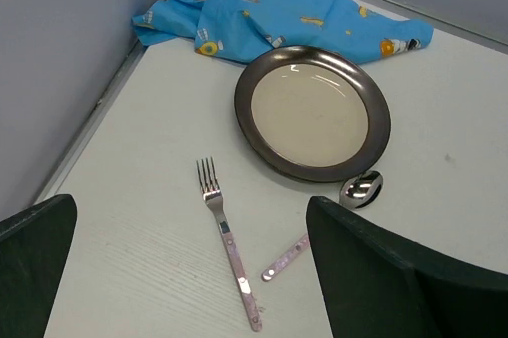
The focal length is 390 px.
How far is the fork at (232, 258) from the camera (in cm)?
47.7
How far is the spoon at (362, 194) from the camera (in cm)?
51.5
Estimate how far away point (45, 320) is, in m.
0.121
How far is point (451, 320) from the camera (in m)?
0.063
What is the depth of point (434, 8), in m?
0.698
